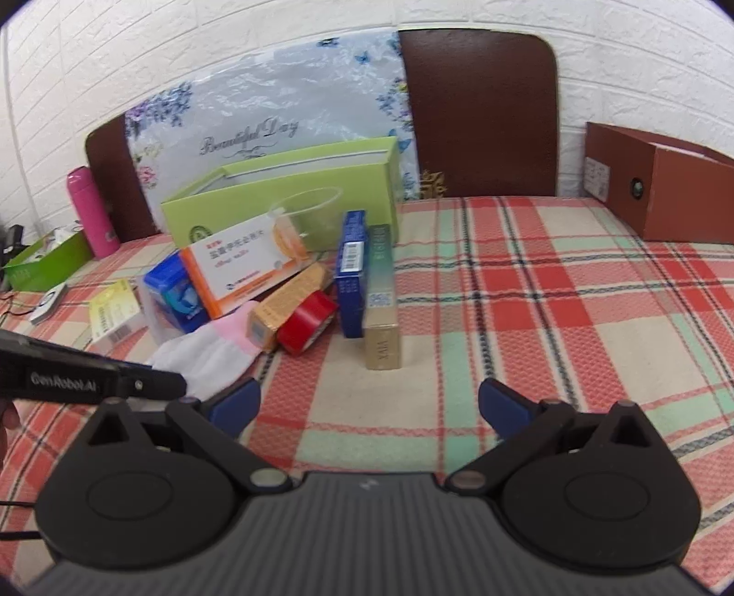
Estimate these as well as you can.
the gold box grasp width	20 millimetres
